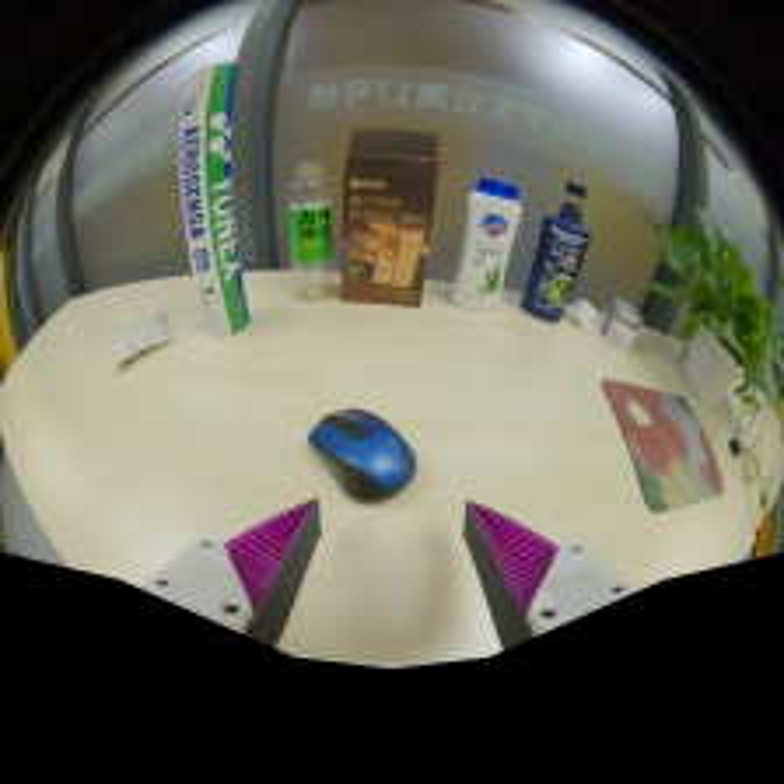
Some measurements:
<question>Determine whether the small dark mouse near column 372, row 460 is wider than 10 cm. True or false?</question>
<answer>false</answer>
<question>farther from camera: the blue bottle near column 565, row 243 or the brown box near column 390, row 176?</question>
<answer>the blue bottle</answer>
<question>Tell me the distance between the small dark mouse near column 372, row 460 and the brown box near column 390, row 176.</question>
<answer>approximately 32.5 cm</answer>
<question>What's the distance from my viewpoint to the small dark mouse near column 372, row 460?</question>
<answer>approximately 21.2 cm</answer>
